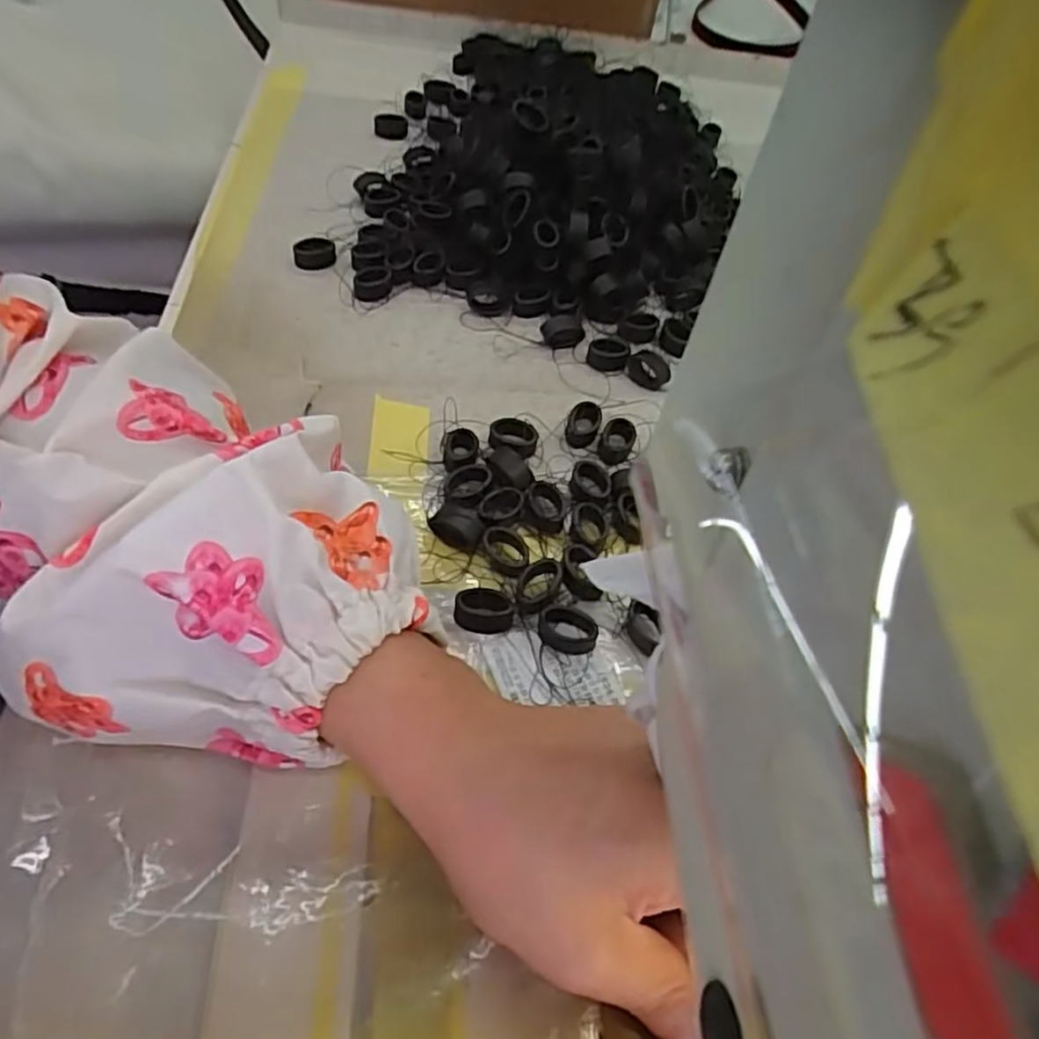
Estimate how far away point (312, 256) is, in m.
0.359
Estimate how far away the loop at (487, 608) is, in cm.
24.9
